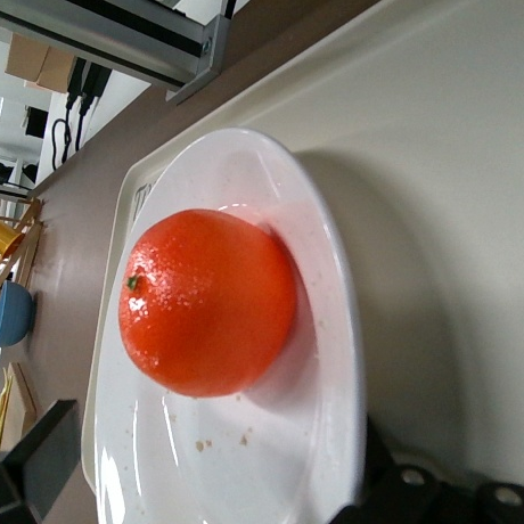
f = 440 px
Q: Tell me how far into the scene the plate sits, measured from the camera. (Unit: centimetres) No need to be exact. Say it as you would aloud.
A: Seventeen centimetres.
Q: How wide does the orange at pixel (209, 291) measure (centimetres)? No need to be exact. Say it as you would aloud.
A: Seven centimetres.
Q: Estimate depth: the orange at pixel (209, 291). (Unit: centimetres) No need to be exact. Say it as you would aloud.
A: Fifteen centimetres.
